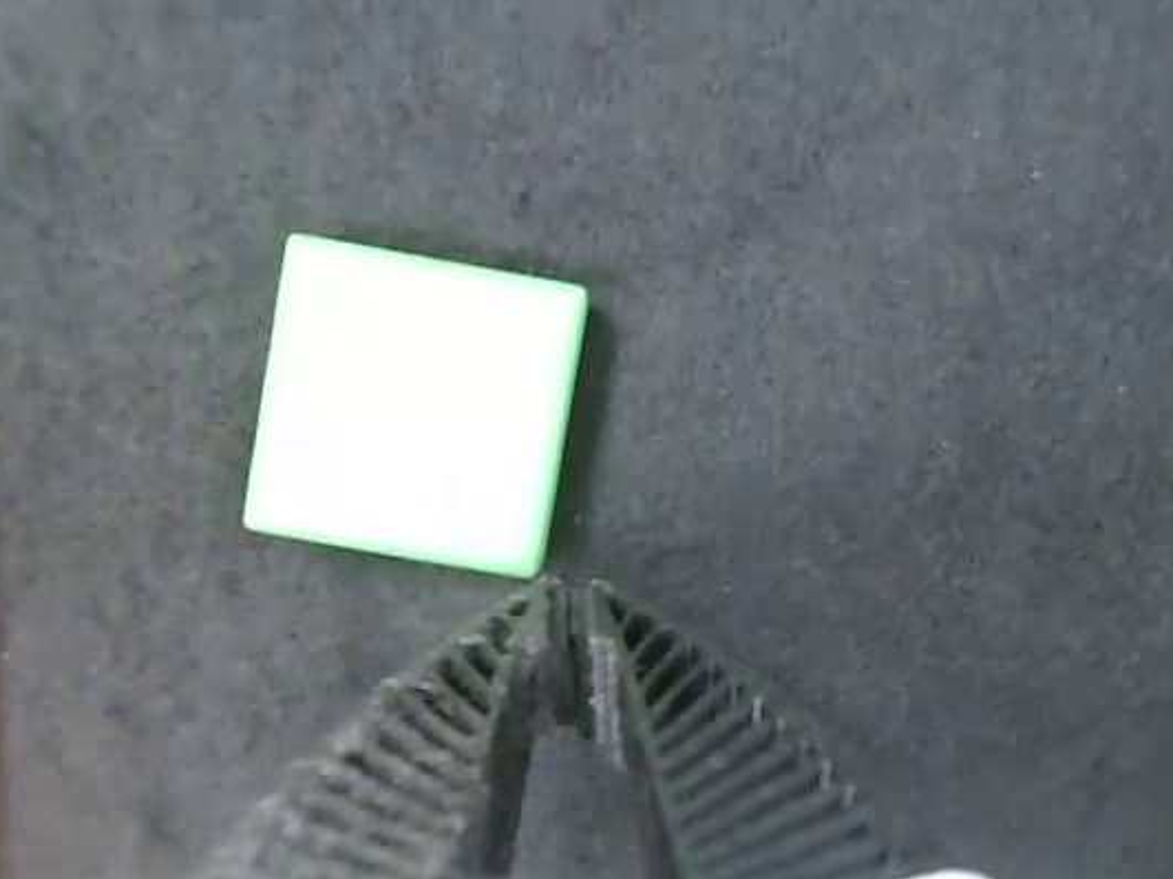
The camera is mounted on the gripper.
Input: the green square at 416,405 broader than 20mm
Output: Yes
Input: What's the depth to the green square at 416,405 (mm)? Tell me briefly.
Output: Looking through the camera, the green square at 416,405 is about 120mm away.
